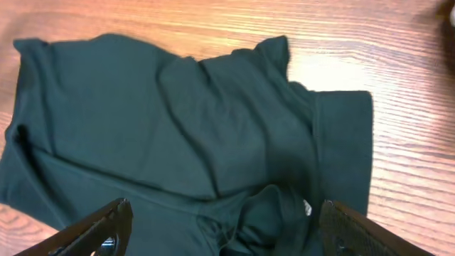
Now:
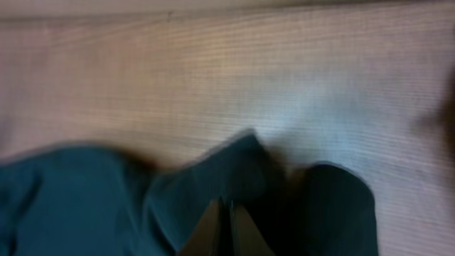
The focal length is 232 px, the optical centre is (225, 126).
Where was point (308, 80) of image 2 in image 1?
out of view
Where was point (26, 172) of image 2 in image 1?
[69, 57]
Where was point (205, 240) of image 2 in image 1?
on the gripper
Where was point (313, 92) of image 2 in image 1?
out of view
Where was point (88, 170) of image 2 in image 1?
[127, 54]
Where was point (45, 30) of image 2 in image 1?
out of view
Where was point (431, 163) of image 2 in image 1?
[421, 51]
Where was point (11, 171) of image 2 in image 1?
[55, 56]
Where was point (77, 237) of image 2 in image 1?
[112, 111]
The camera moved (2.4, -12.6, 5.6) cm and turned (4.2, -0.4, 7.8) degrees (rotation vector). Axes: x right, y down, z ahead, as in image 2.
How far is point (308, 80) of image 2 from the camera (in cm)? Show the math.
Match in image 1: out of view, so can't triangulate
Estimated depth: about 24.3 cm
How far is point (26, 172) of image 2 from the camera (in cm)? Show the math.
Match in image 1: (69, 57)
Lens distortion: small
With the camera's turn undone = (69, 57) rotated by (-4.2, 0.4, -7.8) degrees = (67, 96)
Parallax in y = 96 - 172 = -76 px
Pixels from centre = 96 - 126 = -30 px
Depth = (focal length * move down - pixels from centre * move ahead) / parallax = (232 * (-12.6) - (-30) * 5.6) / (-76) = (-2923.2 - (-168)) / (-76) = -2755.2 / (-76) = 36.3 cm
